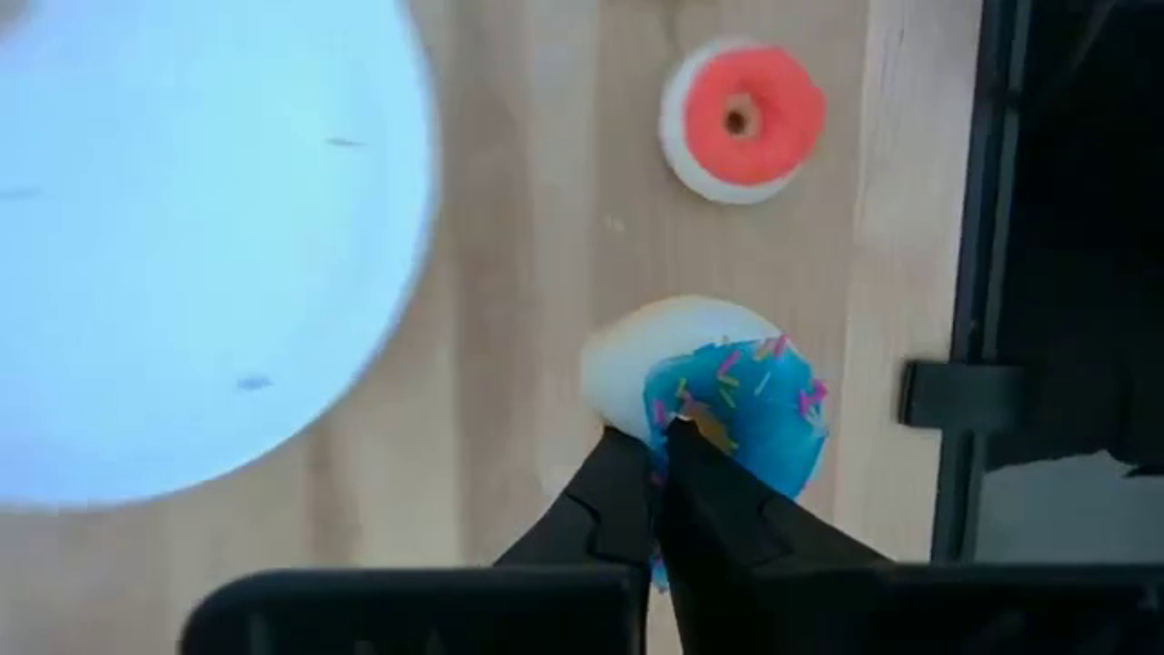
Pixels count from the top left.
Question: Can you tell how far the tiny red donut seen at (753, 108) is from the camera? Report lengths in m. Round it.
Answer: It's about 0.22 m away.

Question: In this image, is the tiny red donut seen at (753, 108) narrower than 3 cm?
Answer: No

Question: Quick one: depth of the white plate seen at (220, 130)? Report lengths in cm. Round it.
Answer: The white plate seen at (220, 130) sits about 18 cm away.

